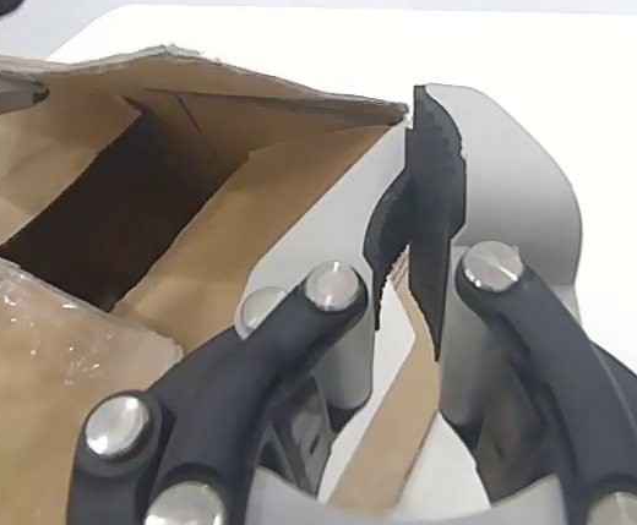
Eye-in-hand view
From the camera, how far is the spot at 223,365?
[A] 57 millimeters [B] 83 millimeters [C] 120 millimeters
B
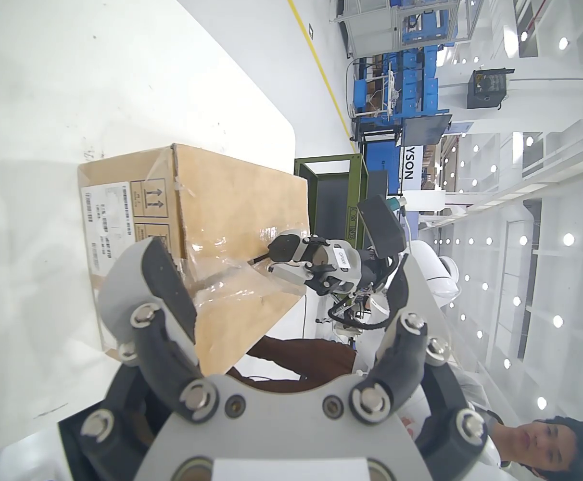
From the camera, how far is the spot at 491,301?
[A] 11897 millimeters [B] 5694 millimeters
B
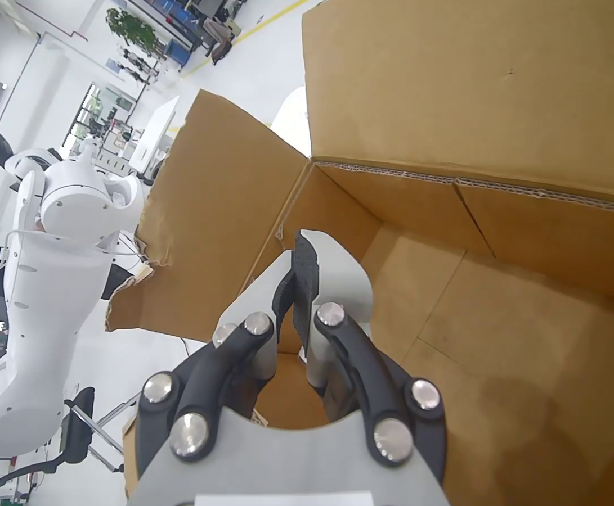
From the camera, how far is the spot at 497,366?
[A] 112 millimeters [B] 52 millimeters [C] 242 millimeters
C
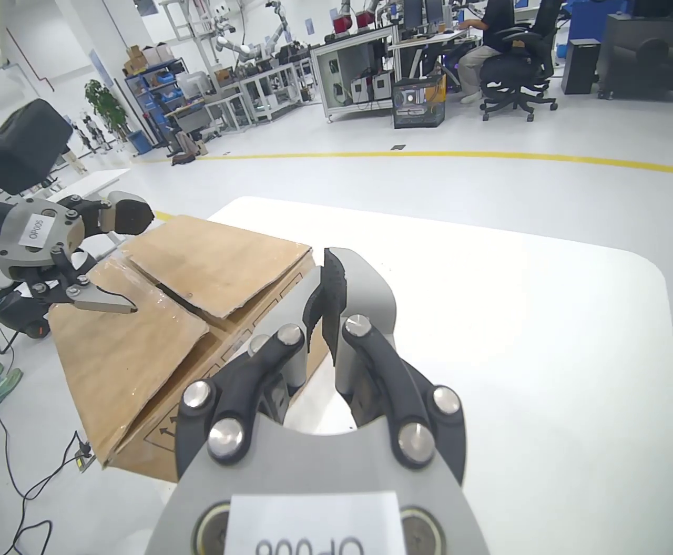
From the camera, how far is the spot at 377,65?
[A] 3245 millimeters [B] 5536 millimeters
A
